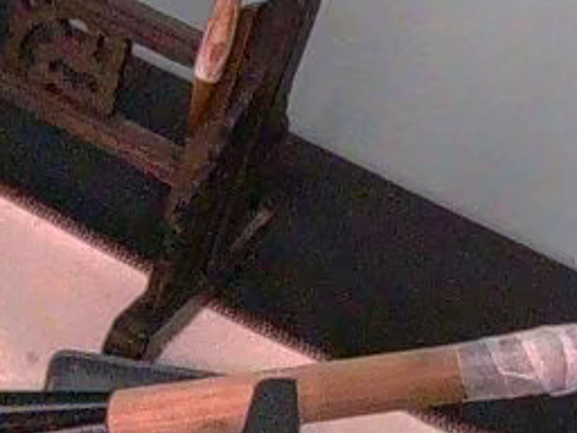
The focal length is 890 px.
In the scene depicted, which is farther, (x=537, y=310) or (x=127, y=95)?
(x=127, y=95)

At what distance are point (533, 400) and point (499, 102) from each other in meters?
0.15

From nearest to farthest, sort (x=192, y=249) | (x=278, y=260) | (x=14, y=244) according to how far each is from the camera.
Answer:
(x=192, y=249) < (x=14, y=244) < (x=278, y=260)

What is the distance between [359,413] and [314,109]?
30.0cm

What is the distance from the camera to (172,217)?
313 millimetres

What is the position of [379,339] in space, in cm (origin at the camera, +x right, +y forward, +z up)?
(3.9, 37.5, -5.1)

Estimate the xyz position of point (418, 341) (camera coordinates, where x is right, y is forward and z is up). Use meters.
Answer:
(0.055, 0.379, -0.053)

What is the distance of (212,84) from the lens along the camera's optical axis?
29.9cm

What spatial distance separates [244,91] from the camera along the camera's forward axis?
29.6cm

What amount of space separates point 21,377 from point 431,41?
24.9 centimetres

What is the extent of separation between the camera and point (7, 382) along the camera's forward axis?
0.31m

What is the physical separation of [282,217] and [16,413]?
22.2cm

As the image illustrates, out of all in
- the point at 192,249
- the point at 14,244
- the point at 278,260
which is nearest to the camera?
the point at 192,249

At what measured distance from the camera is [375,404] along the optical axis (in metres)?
0.21

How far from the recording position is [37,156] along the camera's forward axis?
404 millimetres

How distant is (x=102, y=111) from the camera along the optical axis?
338mm

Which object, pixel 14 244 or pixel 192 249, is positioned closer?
pixel 192 249

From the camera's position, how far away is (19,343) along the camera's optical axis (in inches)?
12.77

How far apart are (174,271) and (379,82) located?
192 mm

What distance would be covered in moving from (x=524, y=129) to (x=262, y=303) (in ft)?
0.55

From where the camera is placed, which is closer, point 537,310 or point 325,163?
point 537,310

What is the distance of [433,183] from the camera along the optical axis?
48.0 centimetres

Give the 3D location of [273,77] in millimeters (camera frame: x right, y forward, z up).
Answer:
(-4, 296, 46)
